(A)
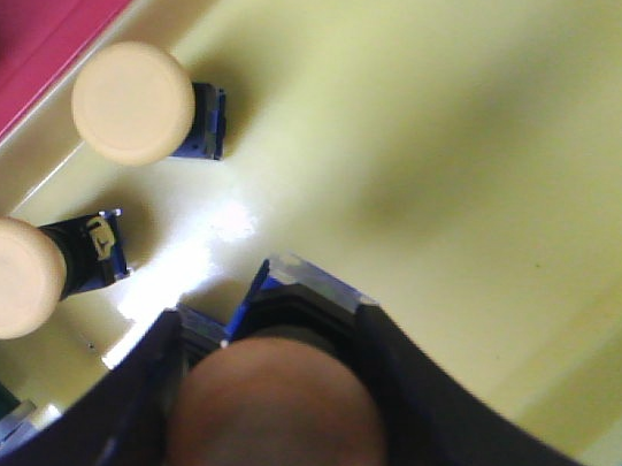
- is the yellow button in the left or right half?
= left
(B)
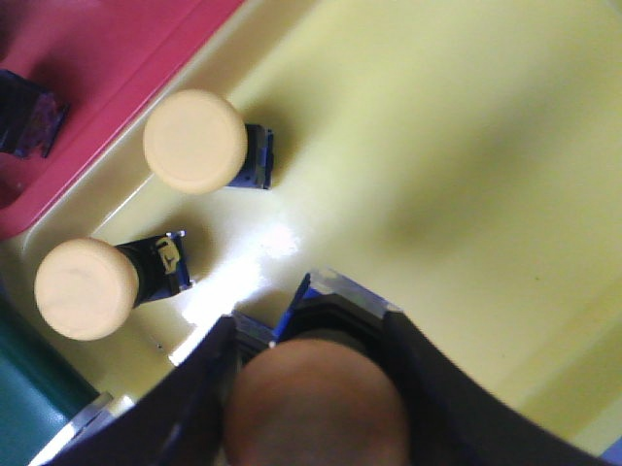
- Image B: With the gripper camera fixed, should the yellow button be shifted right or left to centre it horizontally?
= right
